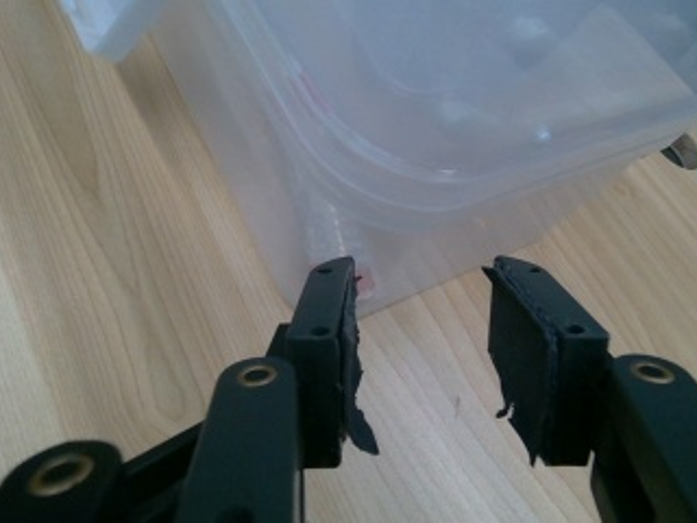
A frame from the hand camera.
1. What's the depth to the spot at pixel column 436, row 347 in inches? Round it.
Looks like 9 inches.
2. Pick the nearer of the spot at pixel column 55, row 354 and the spot at pixel column 628, row 323.
Should be the spot at pixel column 55, row 354.
3. Which has the larger distance to the camera, the spot at pixel column 147, row 471 or the spot at pixel column 221, row 151?
The spot at pixel column 221, row 151 is deeper.
4. The spot at pixel column 201, row 297 — depth in inches? Round it.
8 inches from the camera.
5. What's the depth to the spot at pixel column 676, row 260 in inches? Round it.
Roughly 11 inches from the viewpoint.
6. The spot at pixel column 147, row 471 is how far from the spot at pixel column 676, row 260 in inches? Round it.
Around 13 inches, point to point.
7. How far is the spot at pixel column 55, row 354 to the spot at pixel column 201, row 297 in inches? Round it.
My estimate is 2 inches.
8. Could you work out the distance between the spot at pixel column 628, row 323 and the spot at pixel column 436, row 347 in inches? Round it.
That's roughly 5 inches.
